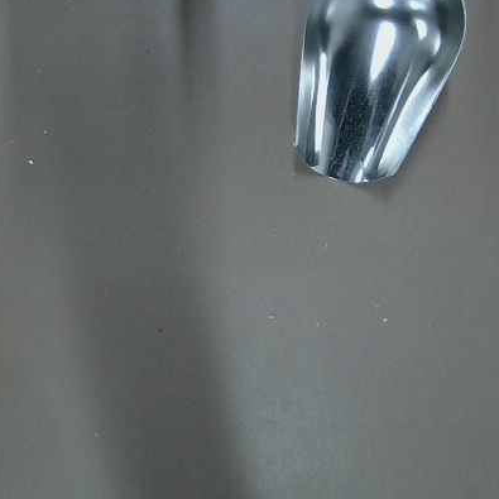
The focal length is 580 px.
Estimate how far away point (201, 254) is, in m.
0.41
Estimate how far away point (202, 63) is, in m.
0.41
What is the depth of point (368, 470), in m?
0.40
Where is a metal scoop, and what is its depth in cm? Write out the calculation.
Location: (375, 58)
Edges: (308, 14), (457, 56)
Apparent size = √((457 - 308)² + (56 - 14)²) = 155 px
True size ≈ 9.7 cm
Distance from the camera = focal length × true size / apparent size = 580 × 9.7 / 155 = 36.3 cm
